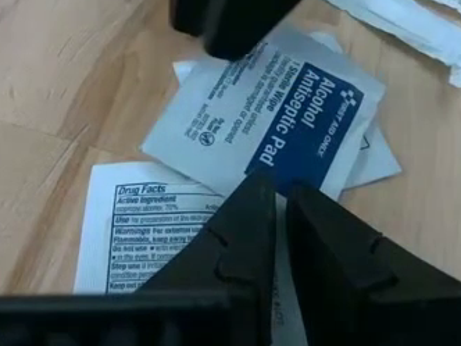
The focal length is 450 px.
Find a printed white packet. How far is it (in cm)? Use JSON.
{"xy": [272, 110], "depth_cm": 12.1}
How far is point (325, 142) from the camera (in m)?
0.119
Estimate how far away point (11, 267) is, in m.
0.098
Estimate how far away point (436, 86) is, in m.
0.136
